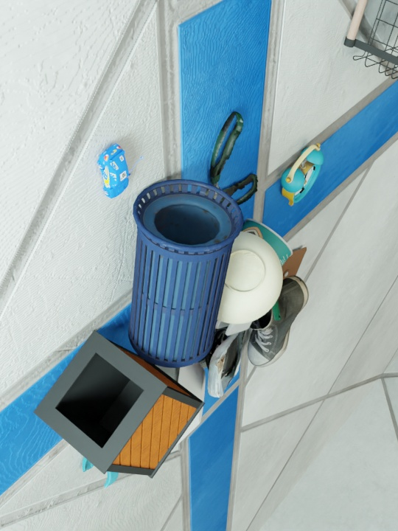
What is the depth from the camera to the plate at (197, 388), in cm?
121.3
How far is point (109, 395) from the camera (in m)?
0.925
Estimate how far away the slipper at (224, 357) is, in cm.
127.4
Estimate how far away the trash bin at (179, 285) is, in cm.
93.5
